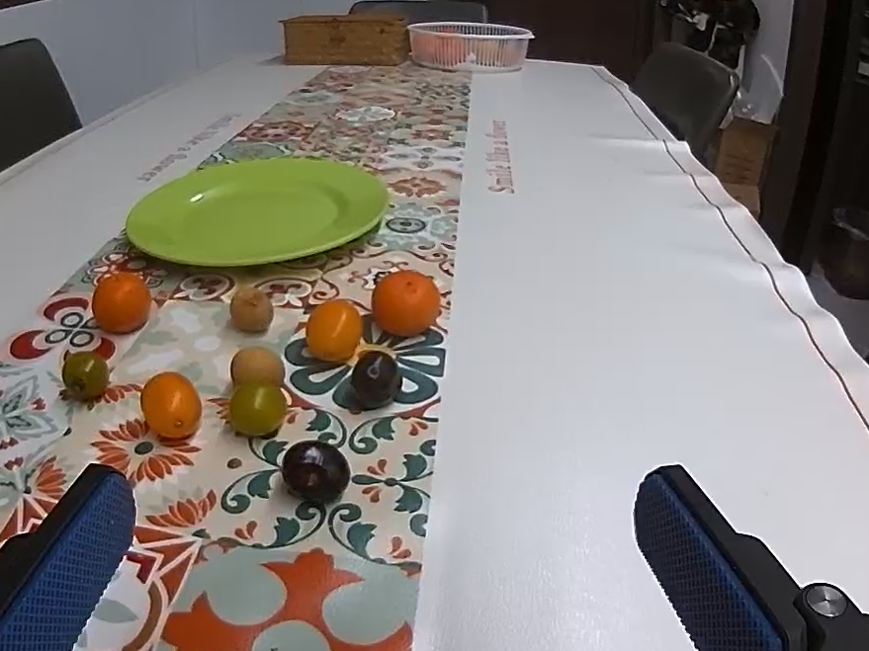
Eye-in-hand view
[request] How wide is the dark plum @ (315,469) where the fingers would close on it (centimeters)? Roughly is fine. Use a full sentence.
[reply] The width of the dark plum @ (315,469) is 3 cm.
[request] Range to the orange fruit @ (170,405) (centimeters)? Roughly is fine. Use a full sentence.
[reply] The orange fruit @ (170,405) lies at roughly 28 cm from the camera.
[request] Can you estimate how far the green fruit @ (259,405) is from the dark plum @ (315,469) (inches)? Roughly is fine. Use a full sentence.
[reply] A straight line from the dark plum @ (315,469) to the green fruit @ (259,405) would be 2 in long.
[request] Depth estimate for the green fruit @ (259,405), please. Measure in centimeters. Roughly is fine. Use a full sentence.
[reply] Seen from the camera, the green fruit @ (259,405) lies at a depth of 29 cm.
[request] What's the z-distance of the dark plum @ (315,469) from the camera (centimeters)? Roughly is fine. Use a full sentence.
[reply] Relative to the camera, the dark plum @ (315,469) sits at a depth of 25 cm.
